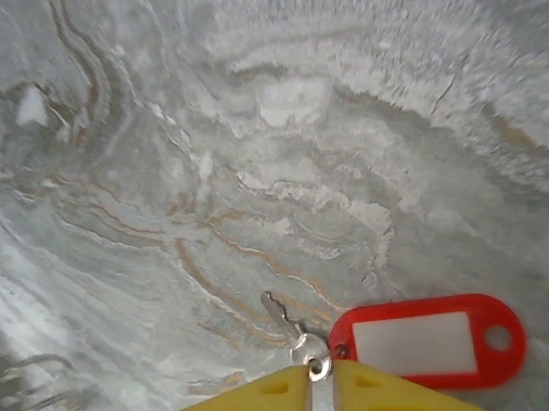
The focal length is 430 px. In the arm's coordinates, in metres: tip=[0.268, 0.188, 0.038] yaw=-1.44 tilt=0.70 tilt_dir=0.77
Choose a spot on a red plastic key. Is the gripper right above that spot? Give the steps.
Red plastic key: pixel (431, 343)
Where the gripper would land: (362, 362)
Error right in the image ≈ 0.018 m
Error up in the image ≈ 0.006 m
Image right, in the arm's axes = (cos(yaw), sin(yaw)) = (cos(-1.44), sin(-1.44)) = (0.130, -0.991)
Image up, in the arm's axes = (-sin(yaw), cos(yaw)) = (0.991, 0.130)
Move = error right × image right + error up × image up = 0.018 × (0.130, -0.991) + 0.006 × (0.991, 0.130) = (0.008, -0.017) m
Goal = tip + move = (0.268, 0.188) + (0.008, -0.017) = (0.276, 0.171) m
Distance to move = √(0.008² + (-0.017)²) = 0.019 m
Lined up (within 0.02 m)? 0.019 < 0.02, so yes
